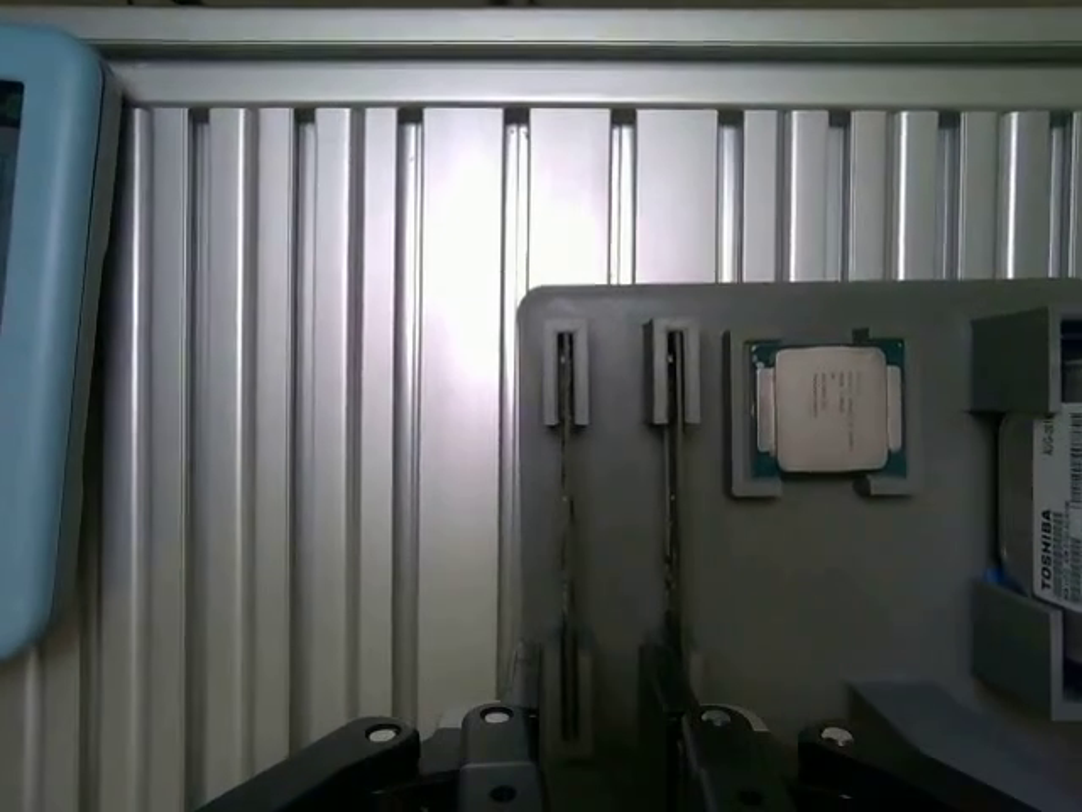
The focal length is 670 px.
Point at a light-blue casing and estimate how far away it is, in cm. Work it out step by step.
Location: (70, 134)
Edge pixels: (60, 32), (60, 609)
Size in pixels = 609 - 32 = 577 px
True size: about 19.4 cm
Distance = focal length * true size / size in pixels = 670 * 19.4 / 577 = 22.5 cm
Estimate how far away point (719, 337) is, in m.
0.235
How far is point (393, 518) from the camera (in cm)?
25.1
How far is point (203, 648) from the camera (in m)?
0.251
